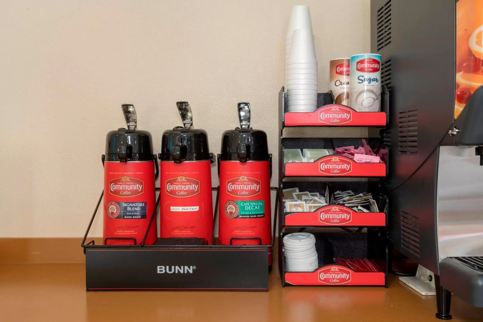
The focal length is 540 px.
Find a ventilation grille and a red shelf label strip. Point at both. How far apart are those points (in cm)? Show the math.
Ventilation grille: at (410, 233), depth: about 143.1 cm
Red shelf label strip: at (335, 117), depth: about 148.1 cm
Gap across the image: about 36.1 cm
Depth gap = 148.1 - 143.1 = 5.0 cm
Total distance = sqrt(gap across the image^2 + depth gap^2) = sqrt(36.1^2 + 5.0^2) = 36.4 cm
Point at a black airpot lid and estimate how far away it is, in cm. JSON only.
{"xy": [185, 140], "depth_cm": 156.4}
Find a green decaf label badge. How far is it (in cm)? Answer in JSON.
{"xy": [245, 209], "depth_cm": 155.7}
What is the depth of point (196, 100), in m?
1.76
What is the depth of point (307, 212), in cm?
148.8
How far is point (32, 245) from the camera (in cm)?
176.0
